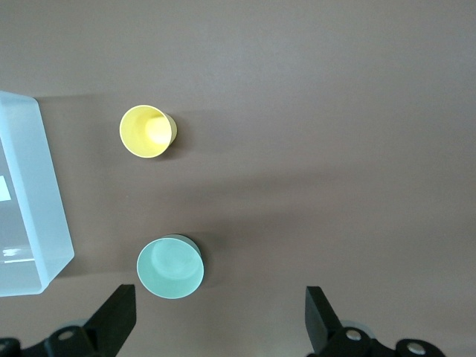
(1) is the pale mint-green bowl at (171, 269) more than 6 centimeters across
Solution: yes
(2) Considering only the image's vertical axis, to reach the pale mint-green bowl at (171, 269), which way does the yellow cup need to move?
Solution: down
(3) Which way should someone move the yellow cup so it appears centred left-to-right in the photo, with the camera unchanged?
Solution: right
